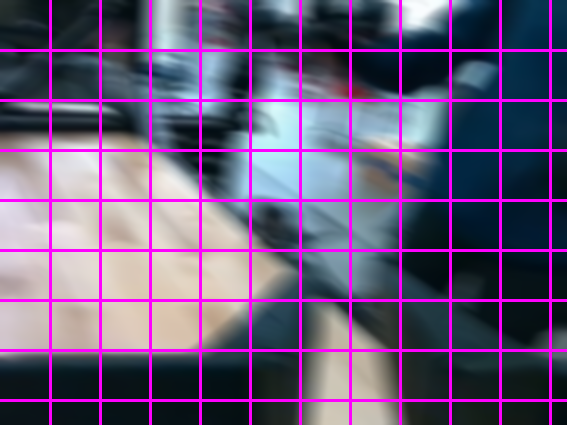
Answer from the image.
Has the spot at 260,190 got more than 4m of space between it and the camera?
no
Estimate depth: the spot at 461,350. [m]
0.06m
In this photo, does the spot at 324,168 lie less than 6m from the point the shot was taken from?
yes
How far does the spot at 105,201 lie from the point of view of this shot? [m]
0.52m
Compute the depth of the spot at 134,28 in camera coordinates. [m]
0.67m
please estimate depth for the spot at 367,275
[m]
1.85m
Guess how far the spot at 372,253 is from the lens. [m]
2.05m
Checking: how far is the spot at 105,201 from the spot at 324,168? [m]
2.73m
